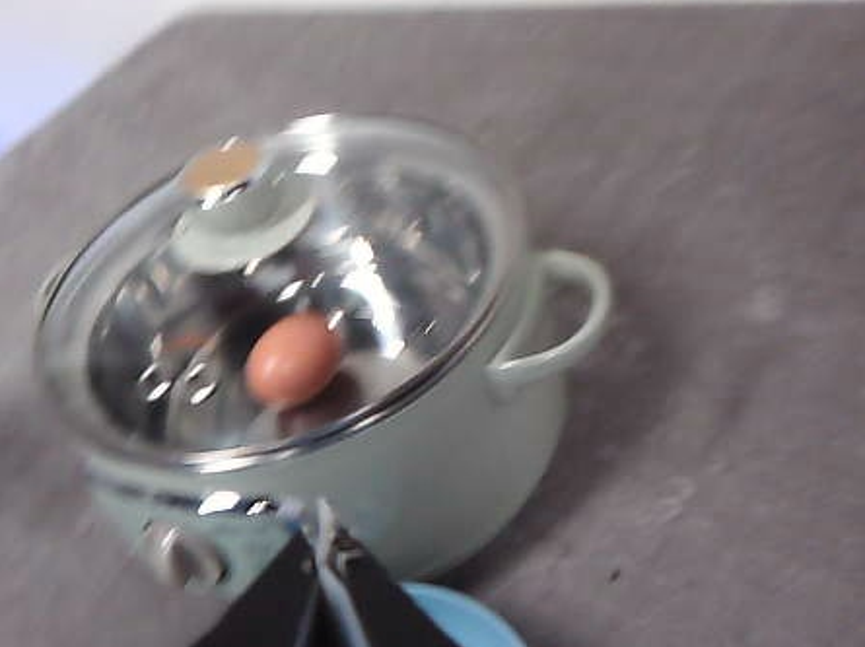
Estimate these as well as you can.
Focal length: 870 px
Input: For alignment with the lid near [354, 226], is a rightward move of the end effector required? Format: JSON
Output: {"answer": true}
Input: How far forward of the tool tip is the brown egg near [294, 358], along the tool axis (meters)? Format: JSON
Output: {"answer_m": 0.30}
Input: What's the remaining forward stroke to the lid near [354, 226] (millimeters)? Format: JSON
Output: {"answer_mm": 357}
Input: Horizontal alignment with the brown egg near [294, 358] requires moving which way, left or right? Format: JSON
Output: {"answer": "left"}
